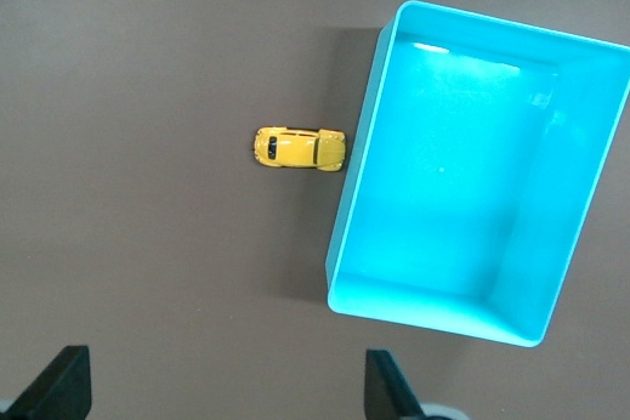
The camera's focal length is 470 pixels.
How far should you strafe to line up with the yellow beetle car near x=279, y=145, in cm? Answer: Right: 3.4 cm
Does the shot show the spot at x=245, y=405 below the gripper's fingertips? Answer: Yes
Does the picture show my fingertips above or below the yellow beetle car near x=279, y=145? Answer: Below
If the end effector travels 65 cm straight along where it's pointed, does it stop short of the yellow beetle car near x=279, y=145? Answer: No
